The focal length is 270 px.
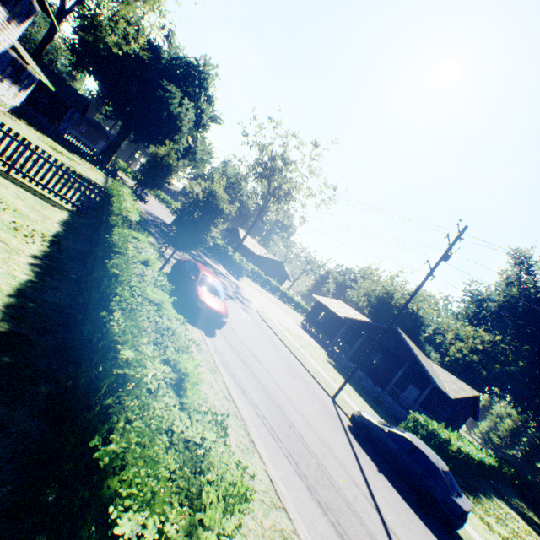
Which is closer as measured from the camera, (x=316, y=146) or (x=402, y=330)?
(x=316, y=146)

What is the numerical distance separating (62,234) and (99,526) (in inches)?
399

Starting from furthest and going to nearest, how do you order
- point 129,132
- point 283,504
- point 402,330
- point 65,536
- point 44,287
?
point 402,330 → point 129,132 → point 44,287 → point 283,504 → point 65,536

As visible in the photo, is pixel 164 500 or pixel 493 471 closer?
pixel 164 500

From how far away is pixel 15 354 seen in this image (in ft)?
13.8

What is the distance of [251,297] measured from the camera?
92.2ft

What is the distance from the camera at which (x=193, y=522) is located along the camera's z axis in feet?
6.28

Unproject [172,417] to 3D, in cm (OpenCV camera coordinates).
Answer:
(-96, 145, 267)

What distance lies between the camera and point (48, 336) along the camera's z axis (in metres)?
4.98

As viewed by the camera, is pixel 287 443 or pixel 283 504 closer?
pixel 283 504

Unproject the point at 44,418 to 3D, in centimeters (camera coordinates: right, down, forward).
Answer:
(-306, 202, 366)

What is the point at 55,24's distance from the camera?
1920 centimetres

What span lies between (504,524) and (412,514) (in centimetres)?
1448

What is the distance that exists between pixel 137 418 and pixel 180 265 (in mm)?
11220

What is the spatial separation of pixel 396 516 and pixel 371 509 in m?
1.39

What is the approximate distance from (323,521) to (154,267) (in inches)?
268

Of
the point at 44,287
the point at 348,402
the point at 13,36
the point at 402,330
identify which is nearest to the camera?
the point at 44,287

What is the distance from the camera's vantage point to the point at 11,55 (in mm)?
19828

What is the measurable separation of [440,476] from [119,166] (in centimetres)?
7969

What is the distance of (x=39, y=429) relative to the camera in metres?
3.50

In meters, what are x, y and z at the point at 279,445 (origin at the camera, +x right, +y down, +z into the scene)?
(0.26, 4.62, 7.12)

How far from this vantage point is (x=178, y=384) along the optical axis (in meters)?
3.44

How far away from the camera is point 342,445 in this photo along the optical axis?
9.99 metres
